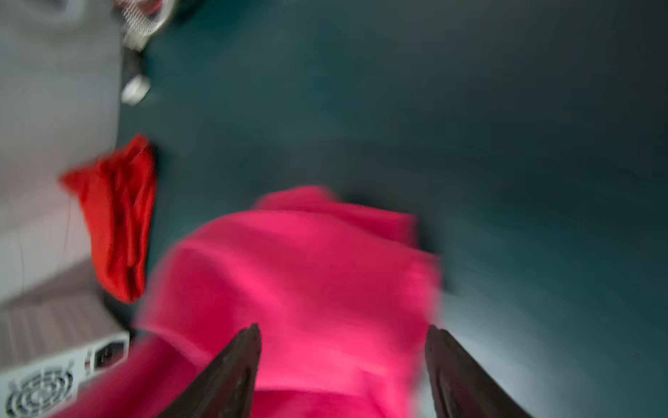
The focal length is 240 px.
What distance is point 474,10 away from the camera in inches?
6.76

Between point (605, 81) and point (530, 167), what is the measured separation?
2.16 inches

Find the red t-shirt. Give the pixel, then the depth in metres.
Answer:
[115,219], 0.369 metres

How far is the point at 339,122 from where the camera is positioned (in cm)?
22.2

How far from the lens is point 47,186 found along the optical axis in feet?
1.375

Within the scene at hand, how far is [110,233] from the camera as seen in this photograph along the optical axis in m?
0.367

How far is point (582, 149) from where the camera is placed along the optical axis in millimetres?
142

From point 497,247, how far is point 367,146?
0.118 metres

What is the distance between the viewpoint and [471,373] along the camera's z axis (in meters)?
0.073

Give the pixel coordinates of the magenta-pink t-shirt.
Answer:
(302,275)

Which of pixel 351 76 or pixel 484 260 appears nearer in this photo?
pixel 484 260

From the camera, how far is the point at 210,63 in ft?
1.054

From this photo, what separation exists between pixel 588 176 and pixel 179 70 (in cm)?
47.0

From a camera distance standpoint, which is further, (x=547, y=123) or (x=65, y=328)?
(x=65, y=328)

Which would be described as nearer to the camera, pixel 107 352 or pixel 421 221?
pixel 421 221

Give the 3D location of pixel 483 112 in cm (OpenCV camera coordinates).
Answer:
(10.2, -6.2, 16.7)

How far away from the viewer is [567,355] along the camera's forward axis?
0.470 feet

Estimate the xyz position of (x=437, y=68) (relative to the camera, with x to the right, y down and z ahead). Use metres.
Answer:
(0.078, -0.098, 0.182)

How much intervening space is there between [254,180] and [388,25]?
0.625 ft
